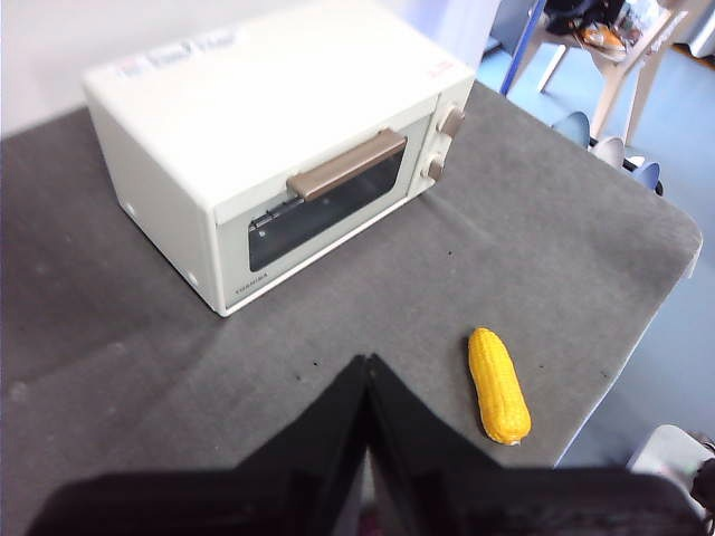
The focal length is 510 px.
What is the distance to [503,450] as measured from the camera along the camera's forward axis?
531 millimetres

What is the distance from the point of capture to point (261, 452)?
82 mm

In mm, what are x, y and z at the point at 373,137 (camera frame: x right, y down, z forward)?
(7, -131, 505)

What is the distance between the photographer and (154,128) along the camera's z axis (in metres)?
0.442

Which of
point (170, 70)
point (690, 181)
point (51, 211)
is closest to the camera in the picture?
point (170, 70)

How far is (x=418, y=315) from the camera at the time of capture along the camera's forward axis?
61.2 cm

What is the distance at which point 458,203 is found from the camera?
73.9cm

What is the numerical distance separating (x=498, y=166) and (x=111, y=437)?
640mm

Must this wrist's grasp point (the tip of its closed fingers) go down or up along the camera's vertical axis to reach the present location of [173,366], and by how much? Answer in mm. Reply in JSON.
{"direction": "down", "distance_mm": 72}

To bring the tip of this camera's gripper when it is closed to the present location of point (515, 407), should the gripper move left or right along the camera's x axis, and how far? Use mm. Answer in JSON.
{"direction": "right", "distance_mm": 150}

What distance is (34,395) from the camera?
1.604ft

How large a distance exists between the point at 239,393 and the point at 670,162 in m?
2.305

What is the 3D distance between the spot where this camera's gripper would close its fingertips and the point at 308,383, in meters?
0.431

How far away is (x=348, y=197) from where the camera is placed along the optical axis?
1.856ft

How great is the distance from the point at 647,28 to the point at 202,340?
1773 millimetres

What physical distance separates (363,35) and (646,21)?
1.511 m

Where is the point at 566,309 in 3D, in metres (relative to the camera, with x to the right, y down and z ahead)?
(0.258, 0.053, 0.655)

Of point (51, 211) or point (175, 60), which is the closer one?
point (175, 60)

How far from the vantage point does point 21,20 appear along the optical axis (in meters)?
0.600

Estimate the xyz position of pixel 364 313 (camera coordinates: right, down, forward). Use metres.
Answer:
(-0.002, 0.053, 0.601)

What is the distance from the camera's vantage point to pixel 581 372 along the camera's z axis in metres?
0.603

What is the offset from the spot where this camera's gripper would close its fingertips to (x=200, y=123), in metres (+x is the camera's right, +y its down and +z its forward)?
(-0.149, -0.160, 0.332)

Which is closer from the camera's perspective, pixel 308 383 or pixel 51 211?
pixel 308 383

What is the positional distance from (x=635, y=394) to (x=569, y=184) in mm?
980

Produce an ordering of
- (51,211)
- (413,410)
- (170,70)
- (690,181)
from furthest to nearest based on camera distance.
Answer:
1. (690,181)
2. (51,211)
3. (170,70)
4. (413,410)

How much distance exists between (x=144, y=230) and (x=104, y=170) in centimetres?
15.5
